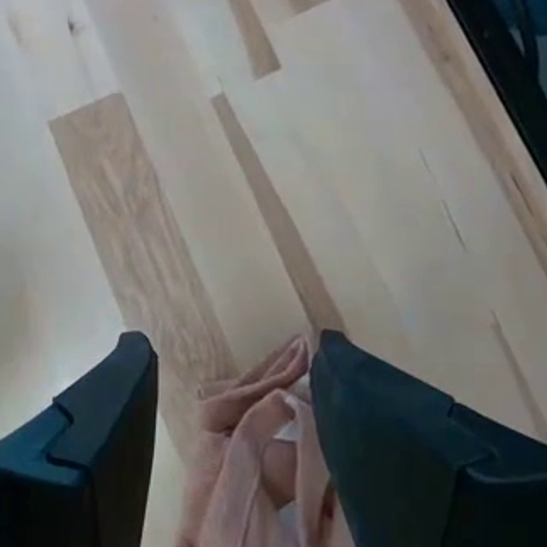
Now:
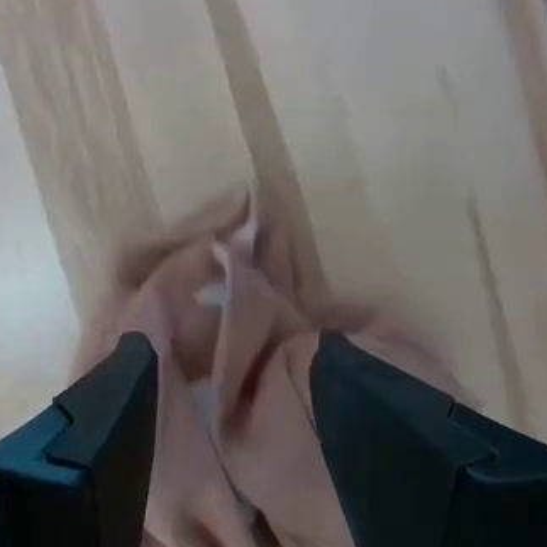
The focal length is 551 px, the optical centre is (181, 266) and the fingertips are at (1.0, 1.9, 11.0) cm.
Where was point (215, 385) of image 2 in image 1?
[299, 508]
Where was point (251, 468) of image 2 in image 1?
out of view
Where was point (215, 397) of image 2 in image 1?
[300, 519]
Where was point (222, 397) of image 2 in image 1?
[306, 519]
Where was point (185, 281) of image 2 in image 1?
[265, 425]
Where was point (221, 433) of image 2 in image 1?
out of view
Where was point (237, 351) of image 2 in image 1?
[313, 478]
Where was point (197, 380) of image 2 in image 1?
[283, 505]
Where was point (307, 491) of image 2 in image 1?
out of view
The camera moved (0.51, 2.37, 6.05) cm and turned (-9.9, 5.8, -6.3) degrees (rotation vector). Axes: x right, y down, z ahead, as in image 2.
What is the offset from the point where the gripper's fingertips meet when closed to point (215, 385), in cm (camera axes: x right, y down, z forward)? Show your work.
Same point in image 1: (299, 508)
Lens distortion: small, but the parallax is too slight for a reliable depth
Estimated depth ≈ 18.8 cm
Right of the camera = (x − centre x) × depth / focal length = (215 − 181) × 18.8 / 551 = 1.2 cm
Down from the camera = (y − centre y) × depth / focal length = (385 − 266) × 18.8 / 551 = 4.1 cm
From the fingertips = (right, down, depth) − fingertips = (1.2, 4.1, 18.8) − (1.0, 1.9, 11.0) = (0.2, 2.2, 7.8) cm
Between the fingers? no
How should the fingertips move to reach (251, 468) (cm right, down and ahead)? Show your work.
Same point in image 1: out of view, so can't triangulate
Estimated depth ≈ 19.3 cm
Right of the camera = (x − centre x) × depth / focal length = (251 − 181) × 19.3 / 551 = 2.5 cm
Down from the camera = (y − centre y) × depth / focal length = (468 − 266) × 19.3 / 551 = 7.1 cm
From the fingertips = (right, down, depth) − fingertips = (2.5, 7.1, 19.3) − (1.0, 1.9, 11.0) = (1.5, 5.2, 8.3) cm
Between the fingers? no
